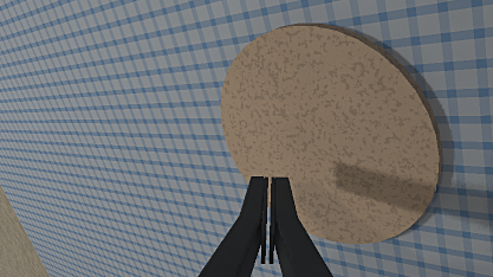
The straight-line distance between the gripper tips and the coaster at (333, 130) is 30 millimeters.
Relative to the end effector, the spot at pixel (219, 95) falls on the left.
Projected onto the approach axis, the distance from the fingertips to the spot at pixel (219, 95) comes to 40 millimeters.
